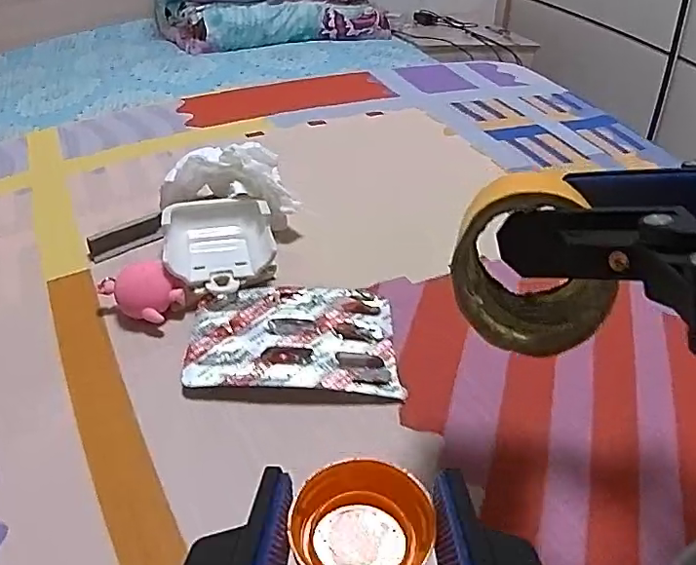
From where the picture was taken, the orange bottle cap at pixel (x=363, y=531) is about 11.6 cm away.
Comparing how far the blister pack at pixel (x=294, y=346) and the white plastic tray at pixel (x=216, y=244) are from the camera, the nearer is the blister pack.
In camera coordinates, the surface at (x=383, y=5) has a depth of 209.2 cm.
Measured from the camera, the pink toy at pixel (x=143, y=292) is 26.3 cm away.
